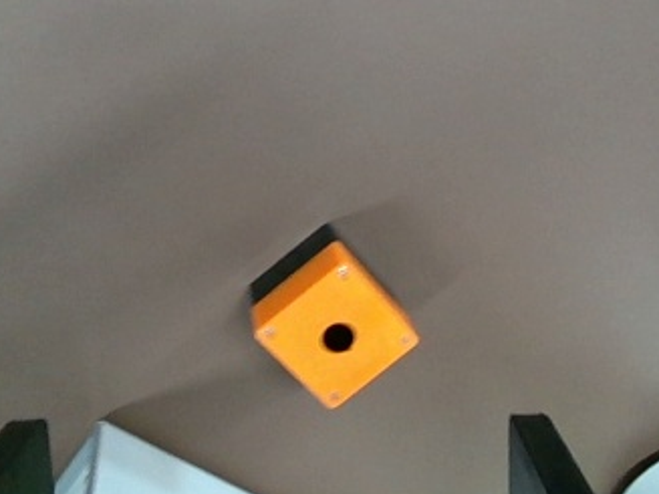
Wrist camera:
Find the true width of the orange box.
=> 0.093 m
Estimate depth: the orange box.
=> 0.473 m
